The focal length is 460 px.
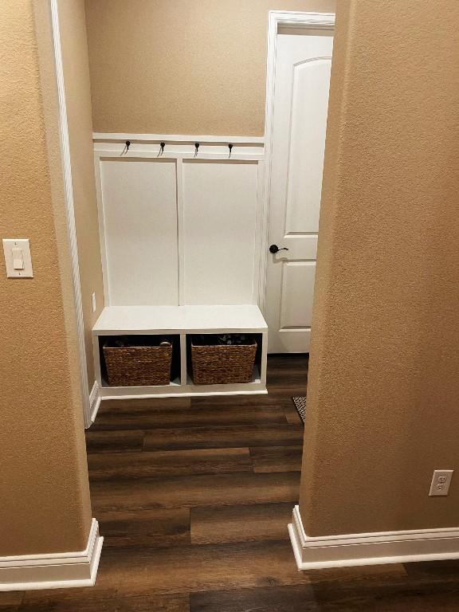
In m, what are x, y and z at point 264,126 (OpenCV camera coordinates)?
(0.24, -1.20, 3.07)

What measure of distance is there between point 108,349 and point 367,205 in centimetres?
199

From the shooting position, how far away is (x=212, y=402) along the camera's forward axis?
3012 millimetres

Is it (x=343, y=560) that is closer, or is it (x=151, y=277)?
(x=343, y=560)

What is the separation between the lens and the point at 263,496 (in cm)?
220

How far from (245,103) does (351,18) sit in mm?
1833

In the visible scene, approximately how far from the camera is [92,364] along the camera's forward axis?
295 centimetres

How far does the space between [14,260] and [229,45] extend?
7.30ft

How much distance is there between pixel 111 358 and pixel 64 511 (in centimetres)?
133

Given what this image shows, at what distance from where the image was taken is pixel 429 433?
1.72 m

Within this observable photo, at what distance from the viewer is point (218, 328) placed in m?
2.98

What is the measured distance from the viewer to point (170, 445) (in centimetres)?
256

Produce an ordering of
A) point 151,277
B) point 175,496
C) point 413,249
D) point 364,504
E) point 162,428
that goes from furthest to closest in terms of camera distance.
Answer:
point 151,277, point 162,428, point 175,496, point 364,504, point 413,249

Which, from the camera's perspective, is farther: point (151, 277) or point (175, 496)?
point (151, 277)

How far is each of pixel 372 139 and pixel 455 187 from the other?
0.31 m

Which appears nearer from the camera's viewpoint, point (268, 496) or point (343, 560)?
point (343, 560)

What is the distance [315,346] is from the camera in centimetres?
163

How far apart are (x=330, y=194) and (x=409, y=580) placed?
1.50 metres

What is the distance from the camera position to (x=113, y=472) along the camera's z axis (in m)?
2.33

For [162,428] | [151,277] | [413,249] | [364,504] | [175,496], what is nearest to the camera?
[413,249]

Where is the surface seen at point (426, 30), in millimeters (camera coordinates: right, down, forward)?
(553, -773, 1289)

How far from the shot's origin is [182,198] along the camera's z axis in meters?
3.13

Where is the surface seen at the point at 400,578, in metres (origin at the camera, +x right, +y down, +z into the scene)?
(0.67, 1.06, 1.79)
